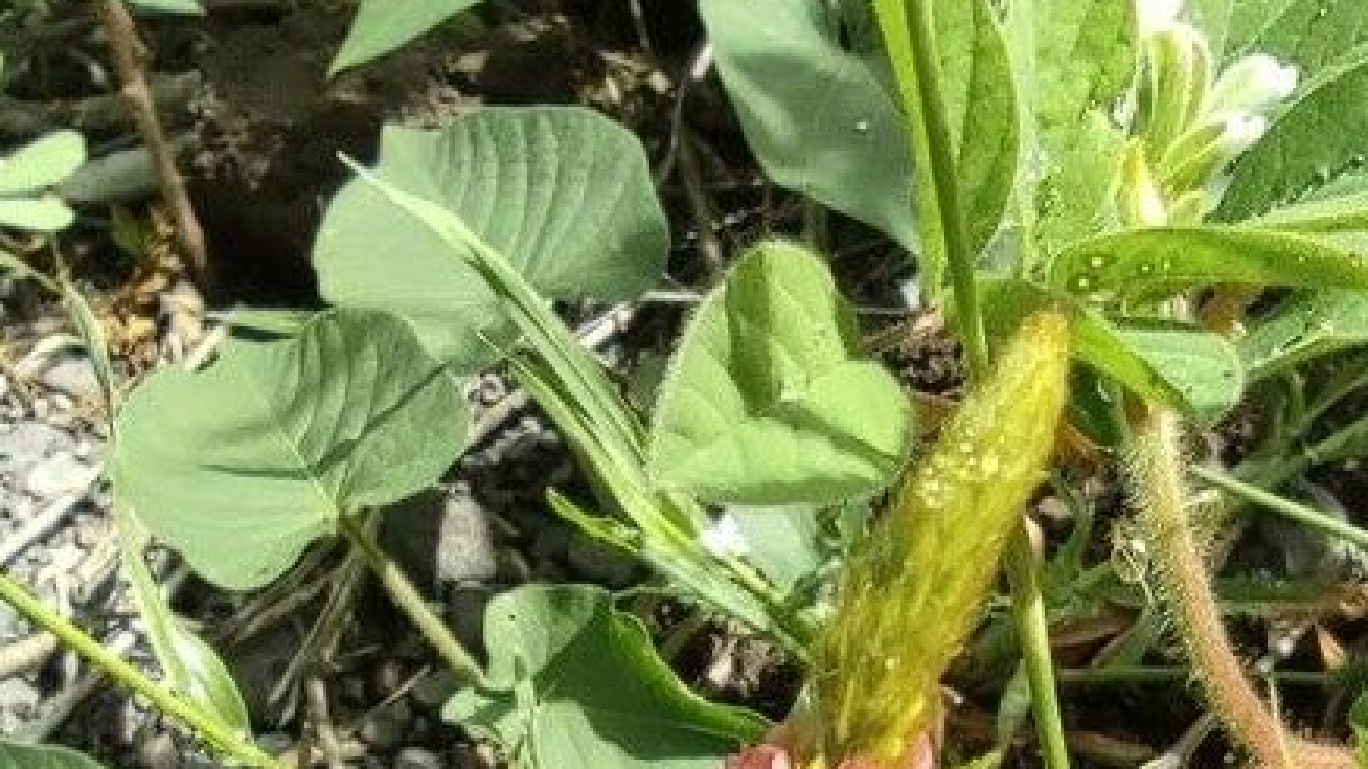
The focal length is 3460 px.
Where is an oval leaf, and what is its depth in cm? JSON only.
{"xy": [283, 444], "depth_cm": 20.7}
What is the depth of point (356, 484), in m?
0.206
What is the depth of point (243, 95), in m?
0.239
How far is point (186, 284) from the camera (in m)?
0.241
